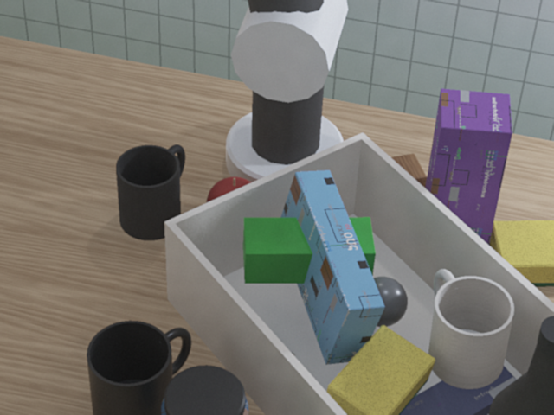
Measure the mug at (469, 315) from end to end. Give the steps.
Real size ≈ 11.2 cm
Endpoints: (456, 387), (477, 276)
Apparent size = sqrt((477 - 456)^2 + (387 - 276)^2) = 113 px
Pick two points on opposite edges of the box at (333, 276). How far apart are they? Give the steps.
Real size ≈ 19.4 cm
Endpoints: (296, 172), (359, 348)
Apparent size = sqrt((359 - 296)^2 + (348 - 172)^2) = 187 px
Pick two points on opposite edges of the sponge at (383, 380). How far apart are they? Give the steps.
Real size ≈ 6.8 cm
Endpoints: (355, 355), (408, 402)
Apparent size = sqrt((408 - 355)^2 + (402 - 355)^2) = 71 px
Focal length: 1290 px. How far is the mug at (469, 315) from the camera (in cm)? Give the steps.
Distance from the camera = focal length * real size / apparent size = 1290 * 11.2 / 113 = 127.9 cm
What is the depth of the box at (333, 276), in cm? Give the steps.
Distance from the camera = focal length * real size / apparent size = 1290 * 19.4 / 187 = 133.8 cm
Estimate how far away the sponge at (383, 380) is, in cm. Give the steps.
Distance from the camera = focal length * real size / apparent size = 1290 * 6.8 / 71 = 123.5 cm
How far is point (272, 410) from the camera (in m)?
1.294
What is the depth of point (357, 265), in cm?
126.3
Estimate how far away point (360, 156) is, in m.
1.461
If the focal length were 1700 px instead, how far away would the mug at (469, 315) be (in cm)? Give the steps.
Distance from the camera = focal length * real size / apparent size = 1700 * 11.2 / 113 = 168.5 cm
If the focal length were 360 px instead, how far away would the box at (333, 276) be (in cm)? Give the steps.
Distance from the camera = focal length * real size / apparent size = 360 * 19.4 / 187 = 37.3 cm
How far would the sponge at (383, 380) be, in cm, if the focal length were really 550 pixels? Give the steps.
Distance from the camera = focal length * real size / apparent size = 550 * 6.8 / 71 = 52.7 cm
